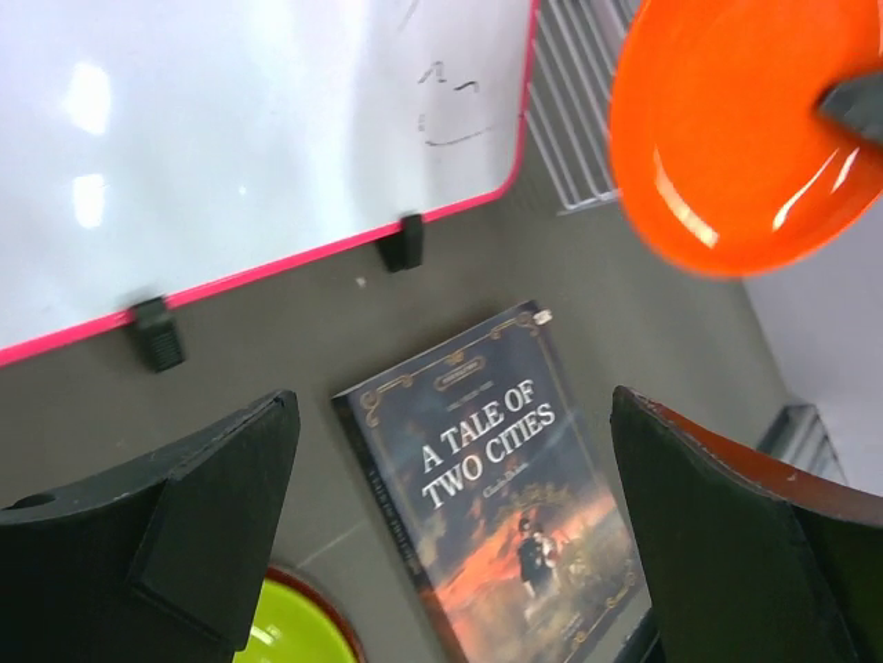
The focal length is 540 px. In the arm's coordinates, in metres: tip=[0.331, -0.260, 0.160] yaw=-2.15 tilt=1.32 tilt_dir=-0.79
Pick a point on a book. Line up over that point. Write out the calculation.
Book: pixel (471, 441)
Going straight down, the gripper lands at: (268, 460)
Offset right in the image ≈ 0.107 m
Offset up in the image ≈ 0.019 m
Image right, in the arm's axes = (cos(yaw), sin(yaw)) = (cos(-2.15), sin(-2.15)) = (-0.547, -0.837)
Image up, in the arm's axes = (-sin(yaw), cos(yaw)) = (0.837, -0.547)
Move = offset right * image right + offset up * image up = 0.107 * (-0.547, -0.837) + 0.019 * (0.837, -0.547) = (-0.043, -0.100) m
Goal = tip + move = (0.331, -0.260) + (-0.043, -0.100) = (0.288, -0.360) m
Length of the move = sqrt((-0.043)^2 + (-0.100)^2) = 0.109 m
Lined up before moving (within 0.02 m)? 0.109 >= 0.02, so no
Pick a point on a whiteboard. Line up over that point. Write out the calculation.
Whiteboard: pixel (197, 148)
Going straight down, the gripper lands at: (268, 460)
Offset right in the image ≈ -0.066 m
Offset up in the image ≈ 0.103 m
Image right, in the arm's axes = (cos(yaw), sin(yaw)) = (cos(-2.15), sin(-2.15)) = (-0.547, -0.837)
Image up, in the arm's axes = (-sin(yaw), cos(yaw)) = (0.837, -0.547)
Move = offset right * image right + offset up * image up = -0.066 * (-0.547, -0.837) + 0.103 * (0.837, -0.547) = (0.122, -0.001) m
Goal = tip + move = (0.331, -0.260) + (0.122, -0.001) = (0.453, -0.261) m
Length of the move = sqrt(0.122^2 + (-0.001)^2) = 0.122 m
Lined up before moving (within 0.02 m)? 0.122 >= 0.02, so no
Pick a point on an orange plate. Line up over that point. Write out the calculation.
Orange plate: pixel (737, 180)
Going straight down, the gripper lands at: (268, 460)
Offset right in the image ≈ 0.136 m
Offset up in the image ≈ 0.116 m
Image right, in the arm's axes = (cos(yaw), sin(yaw)) = (cos(-2.15), sin(-2.15)) = (-0.547, -0.837)
Image up, in the arm's axes = (-sin(yaw), cos(yaw)) = (0.837, -0.547)
Move = offset right * image right + offset up * image up = 0.136 * (-0.547, -0.837) + 0.116 * (0.837, -0.547) = (0.023, -0.177) m
Goal = tip + move = (0.331, -0.260) + (0.023, -0.177) = (0.354, -0.437) m
Length of the move = sqrt(0.023^2 + (-0.177)^2) = 0.178 m
Lined up before moving (within 0.02 m)? 0.178 >= 0.02, so no
